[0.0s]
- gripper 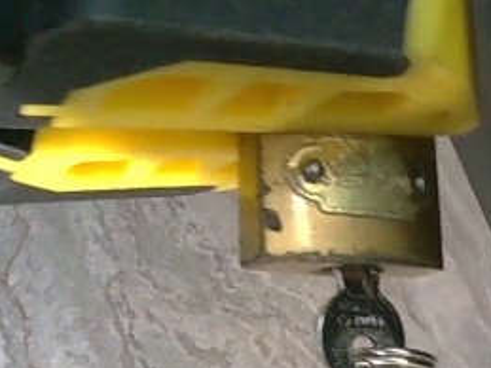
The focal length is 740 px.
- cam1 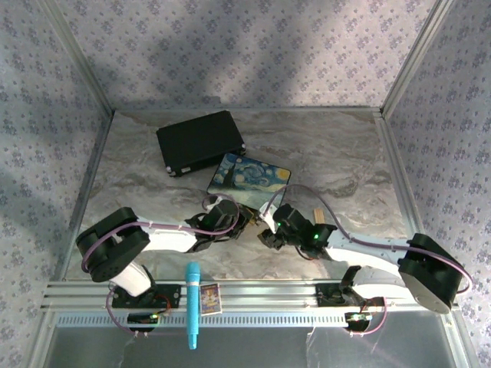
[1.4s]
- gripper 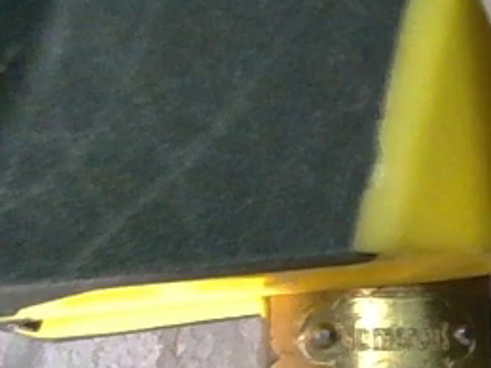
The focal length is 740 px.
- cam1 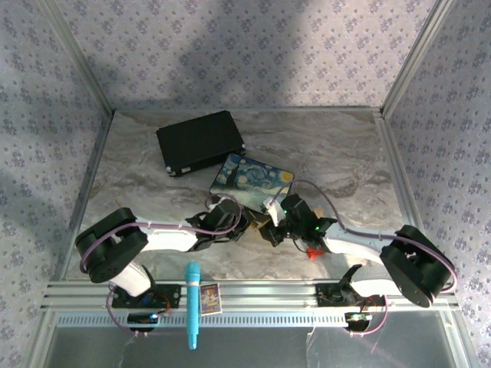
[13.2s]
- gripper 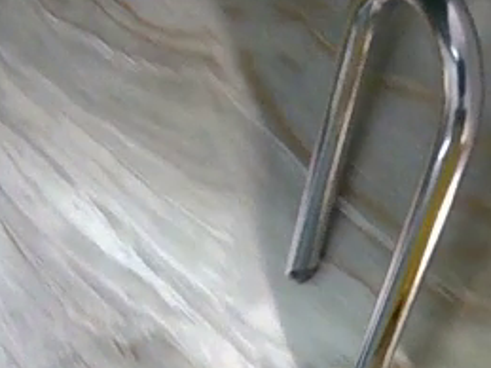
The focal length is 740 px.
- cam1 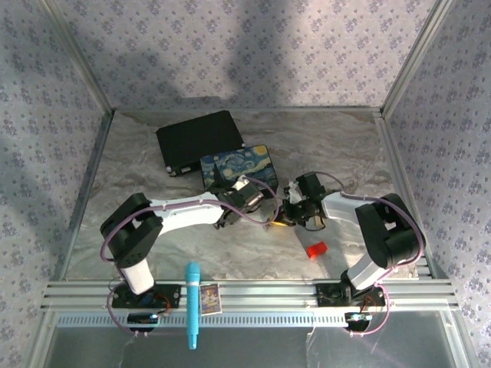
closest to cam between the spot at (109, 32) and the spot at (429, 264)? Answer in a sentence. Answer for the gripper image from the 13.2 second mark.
Looking at the spot at (109, 32) and the spot at (429, 264), what sits nearer the lens is the spot at (429, 264).

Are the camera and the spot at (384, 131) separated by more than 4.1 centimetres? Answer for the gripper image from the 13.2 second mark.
yes

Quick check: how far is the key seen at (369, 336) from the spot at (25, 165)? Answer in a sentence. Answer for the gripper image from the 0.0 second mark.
The real-world distance between the key seen at (369, 336) and the spot at (25, 165) is approximately 4.6 centimetres.

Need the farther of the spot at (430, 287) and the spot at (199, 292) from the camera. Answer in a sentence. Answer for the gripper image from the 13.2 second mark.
Between the spot at (199, 292) and the spot at (430, 287), the one that lies farther from the camera is the spot at (199, 292).

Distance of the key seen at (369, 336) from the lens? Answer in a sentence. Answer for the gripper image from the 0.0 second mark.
The distance between the lens and the key seen at (369, 336) is 8.9 centimetres.

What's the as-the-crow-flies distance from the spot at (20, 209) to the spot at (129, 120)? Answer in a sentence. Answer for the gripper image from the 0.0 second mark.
The 3D distance between the spot at (20, 209) and the spot at (129, 120) comes to 9.9 centimetres.

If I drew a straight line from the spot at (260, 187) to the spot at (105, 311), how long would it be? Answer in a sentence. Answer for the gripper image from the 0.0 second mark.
The direct distance between the spot at (260, 187) and the spot at (105, 311) works out to 8.0 centimetres.

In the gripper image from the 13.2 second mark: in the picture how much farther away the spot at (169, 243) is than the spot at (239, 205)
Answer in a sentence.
How much farther the spot at (169, 243) is than the spot at (239, 205) from the camera: 2.3 centimetres.

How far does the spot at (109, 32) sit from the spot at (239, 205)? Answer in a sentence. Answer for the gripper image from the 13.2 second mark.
The actual distance between the spot at (239, 205) and the spot at (109, 32) is close to 4.3 centimetres.

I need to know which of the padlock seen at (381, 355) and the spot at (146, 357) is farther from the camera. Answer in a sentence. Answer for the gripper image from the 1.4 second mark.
Comparing the padlock seen at (381, 355) with the spot at (146, 357), the object at greater depth is the spot at (146, 357).

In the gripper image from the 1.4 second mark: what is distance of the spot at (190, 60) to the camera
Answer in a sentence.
Measured from the camera, the spot at (190, 60) is 6.4 centimetres away.

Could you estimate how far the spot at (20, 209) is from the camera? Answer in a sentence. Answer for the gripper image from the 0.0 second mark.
The distance between the lens and the spot at (20, 209) is 17.4 centimetres.

